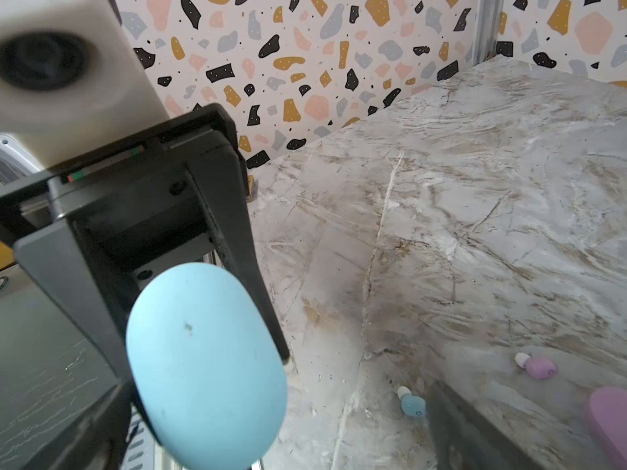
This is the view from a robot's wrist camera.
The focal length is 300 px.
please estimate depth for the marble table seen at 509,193 448 millimetres.
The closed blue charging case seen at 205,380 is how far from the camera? 85 millimetres.
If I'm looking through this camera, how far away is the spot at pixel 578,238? 385 millimetres.
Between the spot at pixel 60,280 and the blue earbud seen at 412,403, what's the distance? 292 millimetres.
